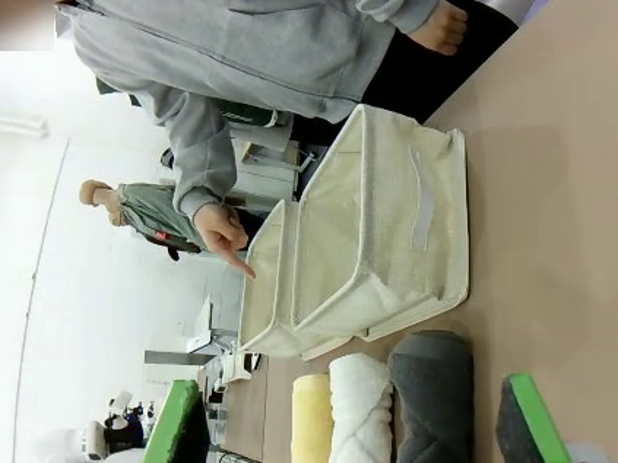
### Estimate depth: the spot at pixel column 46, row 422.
~4.45 m.

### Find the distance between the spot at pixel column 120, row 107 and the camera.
~5.78 m.

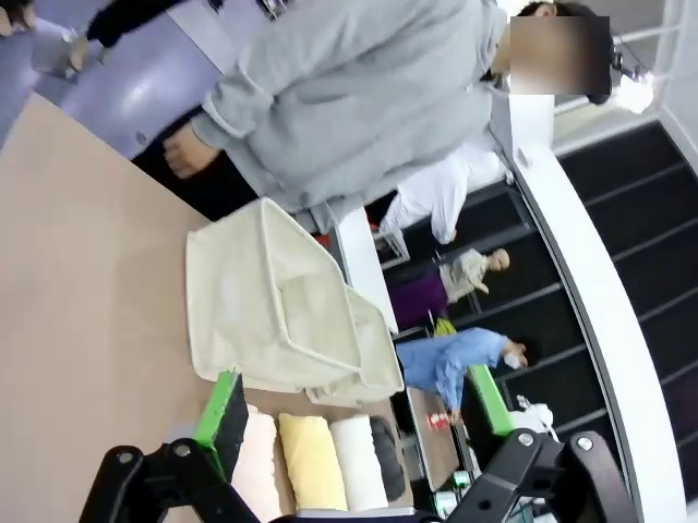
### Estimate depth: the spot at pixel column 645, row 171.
~3.90 m.

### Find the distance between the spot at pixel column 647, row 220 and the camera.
~3.70 m.

